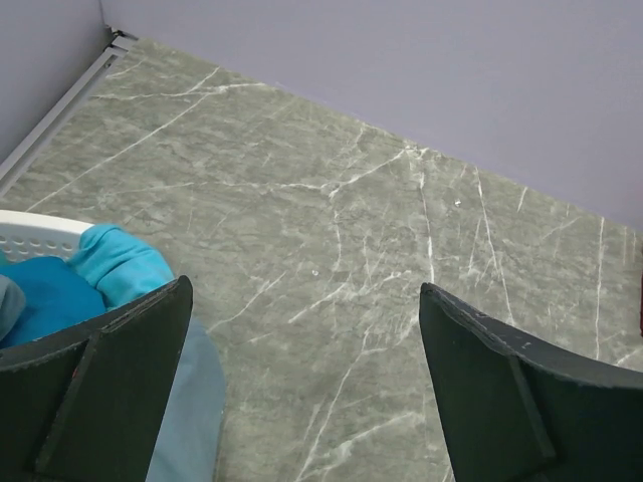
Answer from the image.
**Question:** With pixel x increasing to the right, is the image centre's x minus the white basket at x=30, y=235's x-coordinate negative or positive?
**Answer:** Positive.

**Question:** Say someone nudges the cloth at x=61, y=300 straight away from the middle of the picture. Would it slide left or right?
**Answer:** Left.

